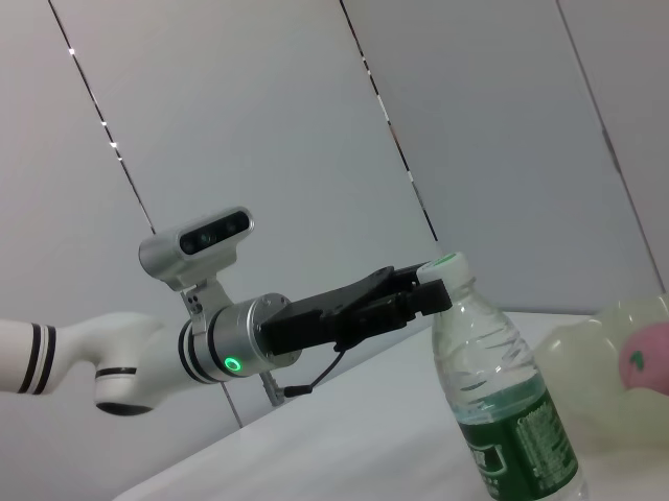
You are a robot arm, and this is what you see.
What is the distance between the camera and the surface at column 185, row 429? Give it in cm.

~92.6 cm

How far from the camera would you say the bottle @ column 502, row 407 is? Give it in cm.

~36.3 cm

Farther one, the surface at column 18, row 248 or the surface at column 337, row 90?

The surface at column 337, row 90

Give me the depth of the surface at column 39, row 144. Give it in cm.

~87.3 cm

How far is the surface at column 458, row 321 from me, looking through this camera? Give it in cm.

~37.9 cm

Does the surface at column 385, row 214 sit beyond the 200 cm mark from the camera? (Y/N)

N

